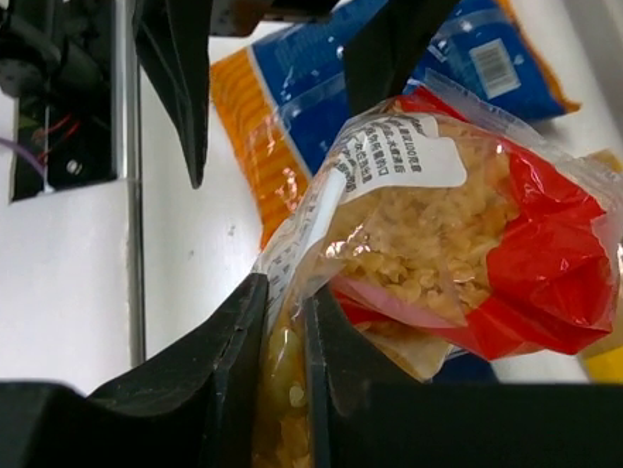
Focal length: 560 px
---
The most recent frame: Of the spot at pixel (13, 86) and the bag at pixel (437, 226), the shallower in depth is the bag at pixel (437, 226).
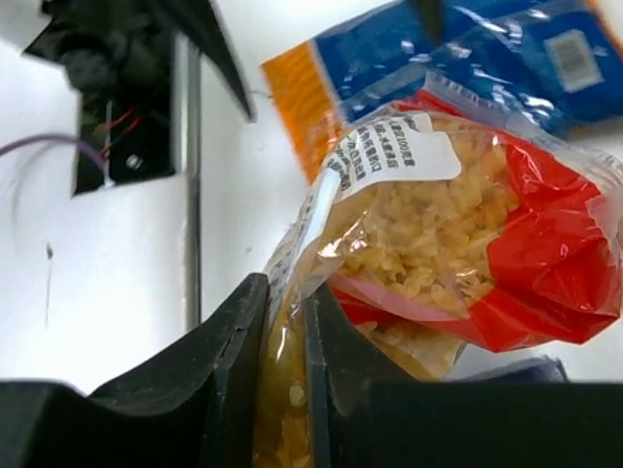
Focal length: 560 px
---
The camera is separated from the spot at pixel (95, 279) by 509 millimetres.
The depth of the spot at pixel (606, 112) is 371 millimetres.
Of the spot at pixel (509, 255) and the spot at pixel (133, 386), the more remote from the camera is the spot at pixel (509, 255).
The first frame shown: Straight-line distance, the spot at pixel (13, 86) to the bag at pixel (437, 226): 415 millimetres.
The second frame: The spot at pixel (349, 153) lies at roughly 149 millimetres from the camera.
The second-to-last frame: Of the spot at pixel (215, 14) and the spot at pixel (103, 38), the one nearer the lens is the spot at pixel (215, 14).
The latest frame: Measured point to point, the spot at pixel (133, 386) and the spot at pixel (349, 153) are 92 millimetres apart.
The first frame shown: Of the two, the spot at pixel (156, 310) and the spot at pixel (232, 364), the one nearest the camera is the spot at pixel (232, 364).
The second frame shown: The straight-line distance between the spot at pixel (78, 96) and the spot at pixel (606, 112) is 483 millimetres.
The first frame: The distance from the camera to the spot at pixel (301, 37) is 429 millimetres.
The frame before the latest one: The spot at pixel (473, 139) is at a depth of 155 millimetres.
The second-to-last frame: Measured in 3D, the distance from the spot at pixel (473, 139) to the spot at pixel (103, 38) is 477 millimetres.
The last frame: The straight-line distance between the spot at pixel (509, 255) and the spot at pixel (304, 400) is 66 millimetres.
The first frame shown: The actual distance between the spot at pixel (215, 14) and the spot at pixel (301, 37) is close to 182 millimetres.
